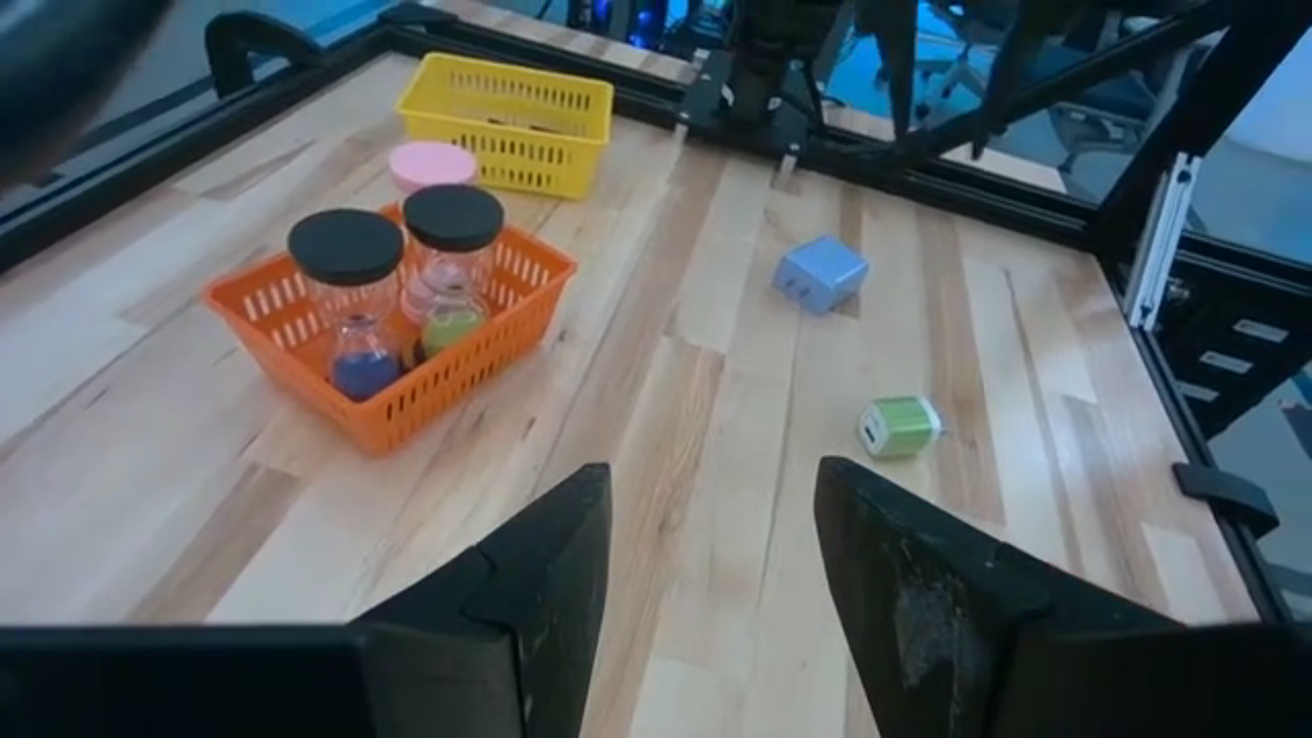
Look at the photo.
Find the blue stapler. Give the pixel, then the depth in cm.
No blue stapler in view, so I can't say.
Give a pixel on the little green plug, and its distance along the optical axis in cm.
900,423, 38 cm
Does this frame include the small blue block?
Yes
